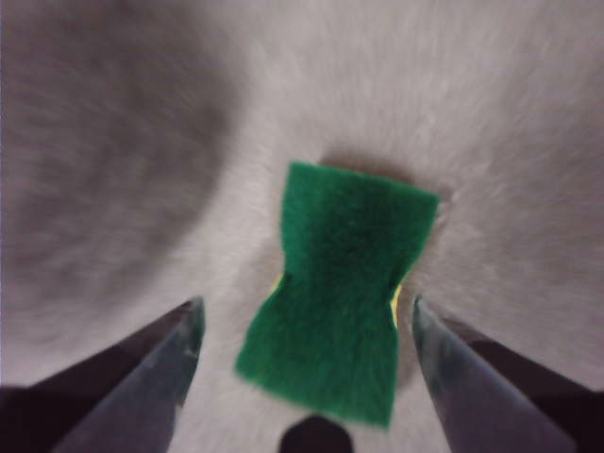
what in-plane offset gets the end effector aligned with the sponge near column 322, row 344 in the wrist cam view
(in centimeters) Reply in plain English.
=> Lining up the fingers on the sponge near column 322, row 344 means moving them 0.6 cm to the right and 4.1 cm down.
